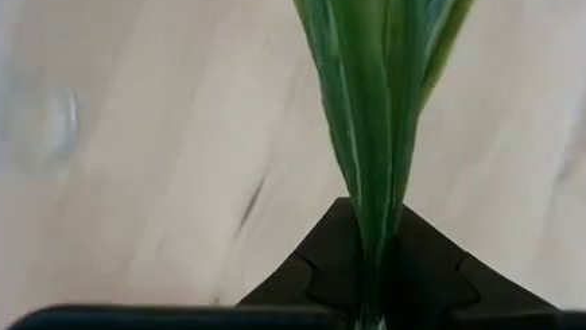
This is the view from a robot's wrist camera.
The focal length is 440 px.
- Can you tell how far the surface at <160, 139> is from the camera?
(1) 22.9 centimeters
(2) 14.9 centimeters
- (1)
- How far does the camera sit from the surface at <202, 62>?
(1) 22.8 centimeters
(2) 34.2 centimeters
(3) 10.2 centimeters
(4) 15.3 centimeters
- (1)
- What's the spatial distance between the surface at <160, 139> and the surface at <224, 248>?
(1) 12.3 centimeters
(2) 6.5 centimeters
(3) 23.3 centimeters
(4) 3.5 centimeters
- (2)
- Can you estimate how far the surface at <493, 24> is from the surface at <297, 193>?
(1) 27.1 centimeters
(2) 13.1 centimeters
- (2)
- How far back from the lens is the surface at <297, 193>?
(1) 4.9 centimeters
(2) 46.6 centimeters
(3) 10.4 centimeters
(4) 22.0 centimeters
- (4)
- If I'm looking through this camera, how far away is the surface at <493, 24>?
(1) 21.2 centimeters
(2) 40.7 centimeters
- (1)
- What's the z-distance of the surface at <276, 8> from the camera?
(1) 3.4 centimeters
(2) 11.9 centimeters
(3) 22.5 centimeters
(4) 6.3 centimeters
- (3)
